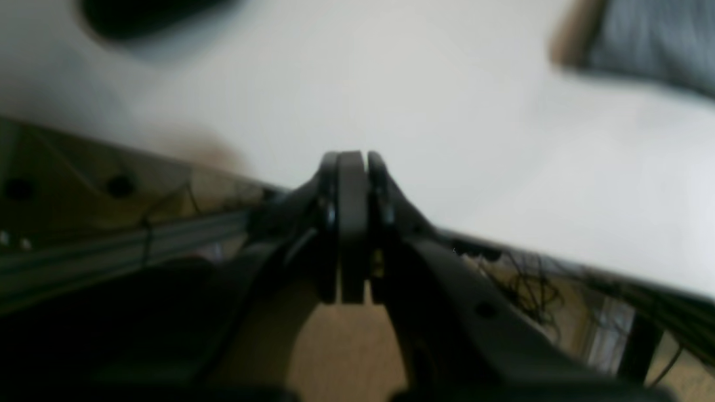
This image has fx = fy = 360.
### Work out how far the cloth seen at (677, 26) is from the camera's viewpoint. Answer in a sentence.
Relative to the camera, the cloth seen at (677, 26) sits at a depth of 0.174 m.

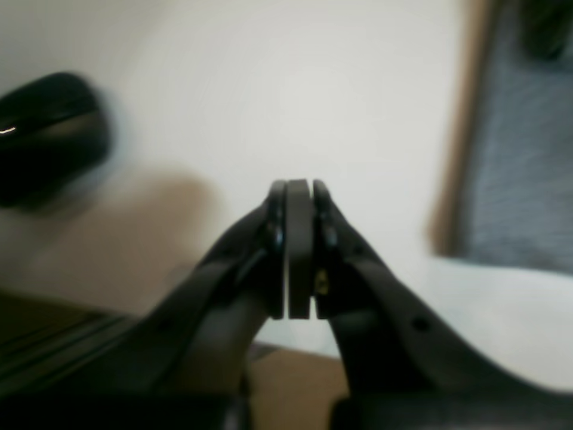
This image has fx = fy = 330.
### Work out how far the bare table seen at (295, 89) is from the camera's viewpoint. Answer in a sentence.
Relative to the camera, the bare table seen at (295, 89) sits at a depth of 0.189 m.

